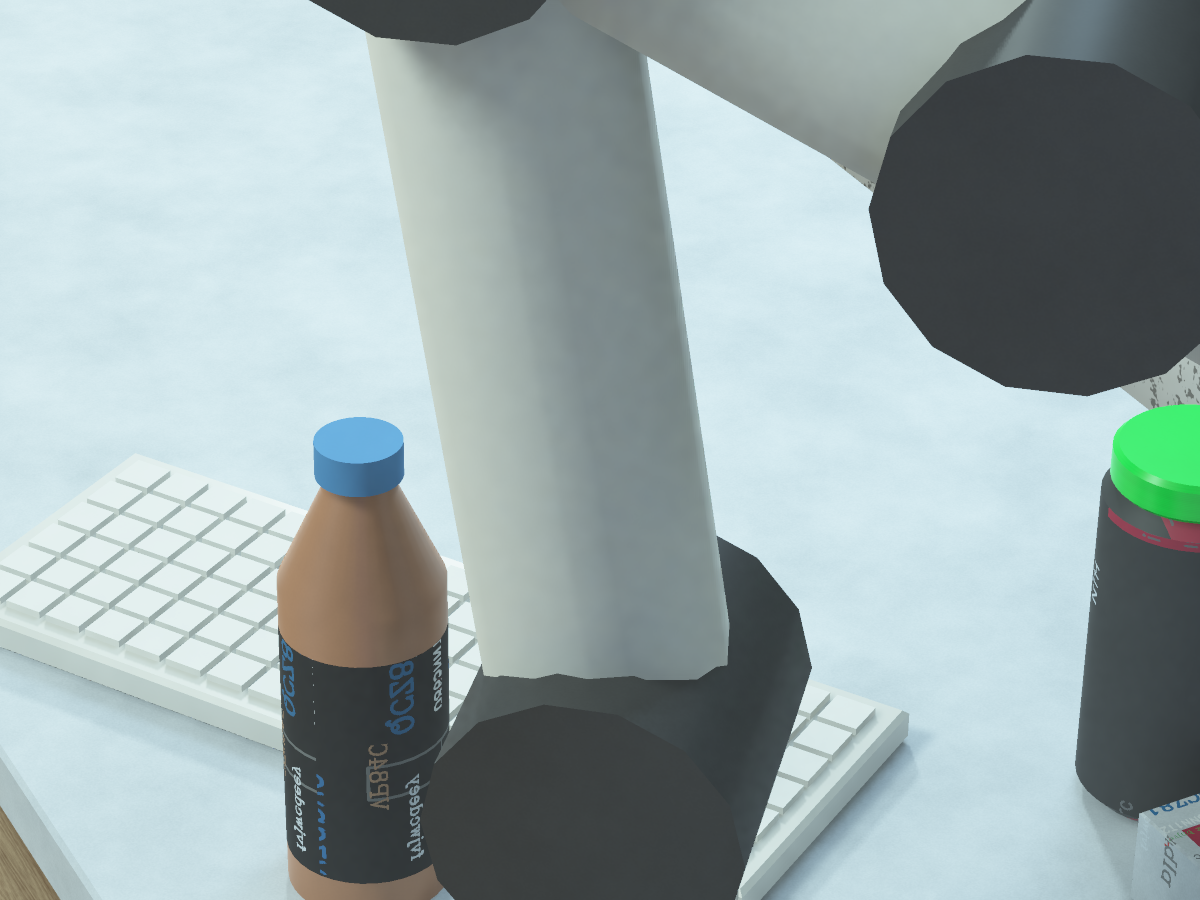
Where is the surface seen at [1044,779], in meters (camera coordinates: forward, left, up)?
(1.372, -0.164, -0.122)

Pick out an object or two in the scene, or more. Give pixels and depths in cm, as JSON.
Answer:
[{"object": "bottle", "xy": [361, 674], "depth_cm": 124.4}]

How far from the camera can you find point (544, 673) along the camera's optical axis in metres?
1.086

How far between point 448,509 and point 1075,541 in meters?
0.257

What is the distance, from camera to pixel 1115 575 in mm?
1303

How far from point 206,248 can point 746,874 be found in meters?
0.540

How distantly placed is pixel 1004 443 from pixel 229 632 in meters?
0.359

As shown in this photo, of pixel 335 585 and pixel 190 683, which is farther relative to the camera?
pixel 190 683

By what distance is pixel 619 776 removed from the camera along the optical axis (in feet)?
3.534

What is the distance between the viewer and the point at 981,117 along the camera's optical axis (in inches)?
37.09

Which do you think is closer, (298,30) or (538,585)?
(538,585)

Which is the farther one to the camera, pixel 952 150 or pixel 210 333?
pixel 210 333

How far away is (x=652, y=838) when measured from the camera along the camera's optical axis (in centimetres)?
108.6

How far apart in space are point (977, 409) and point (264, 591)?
341 mm

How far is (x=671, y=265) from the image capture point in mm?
1052

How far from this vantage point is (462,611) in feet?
4.701

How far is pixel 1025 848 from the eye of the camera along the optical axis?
133.6 centimetres

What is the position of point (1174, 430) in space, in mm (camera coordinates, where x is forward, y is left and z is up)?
(1304, -202, 7)
